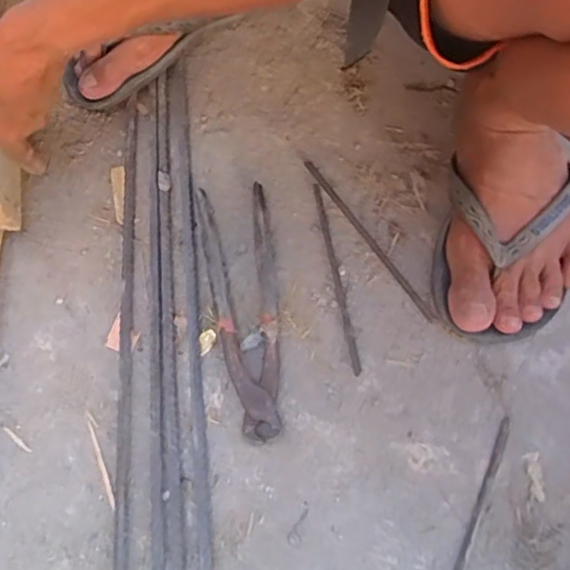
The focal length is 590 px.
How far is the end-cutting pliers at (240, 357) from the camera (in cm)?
48.3
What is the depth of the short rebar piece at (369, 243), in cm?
51.7
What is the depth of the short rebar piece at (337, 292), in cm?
50.2
